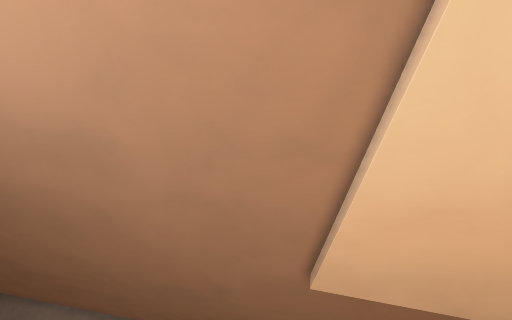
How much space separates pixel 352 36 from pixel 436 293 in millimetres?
858

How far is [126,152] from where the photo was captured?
3.043ft

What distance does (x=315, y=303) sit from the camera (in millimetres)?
1424

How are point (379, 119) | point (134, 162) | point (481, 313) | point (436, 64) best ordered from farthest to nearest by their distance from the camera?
point (481, 313) > point (134, 162) > point (379, 119) > point (436, 64)

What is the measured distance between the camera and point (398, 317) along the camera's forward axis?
139.8 centimetres

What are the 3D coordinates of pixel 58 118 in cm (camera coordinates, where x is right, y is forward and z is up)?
(-47.3, 87.4, 9.9)

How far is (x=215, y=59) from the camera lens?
26.96 inches

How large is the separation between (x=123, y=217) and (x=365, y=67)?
0.88 meters

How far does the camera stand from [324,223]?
1019mm

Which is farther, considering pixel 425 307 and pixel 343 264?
pixel 425 307

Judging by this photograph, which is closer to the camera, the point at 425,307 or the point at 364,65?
the point at 364,65

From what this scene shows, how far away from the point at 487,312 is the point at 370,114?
33.28 inches

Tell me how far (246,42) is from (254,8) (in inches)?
2.53

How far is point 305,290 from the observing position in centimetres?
135.2

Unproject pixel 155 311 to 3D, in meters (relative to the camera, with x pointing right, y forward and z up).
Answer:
(-0.494, 1.792, -0.745)

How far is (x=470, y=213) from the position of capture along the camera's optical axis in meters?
0.80

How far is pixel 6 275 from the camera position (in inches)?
68.90

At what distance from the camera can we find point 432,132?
2.148 feet

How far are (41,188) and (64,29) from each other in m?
0.62

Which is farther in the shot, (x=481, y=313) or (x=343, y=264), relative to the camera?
(x=481, y=313)

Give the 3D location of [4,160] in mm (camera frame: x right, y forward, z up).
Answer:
(-717, 1040, -1)

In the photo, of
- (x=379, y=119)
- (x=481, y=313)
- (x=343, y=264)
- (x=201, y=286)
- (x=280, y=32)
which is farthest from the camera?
(x=201, y=286)

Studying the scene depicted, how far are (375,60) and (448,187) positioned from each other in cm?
31.9
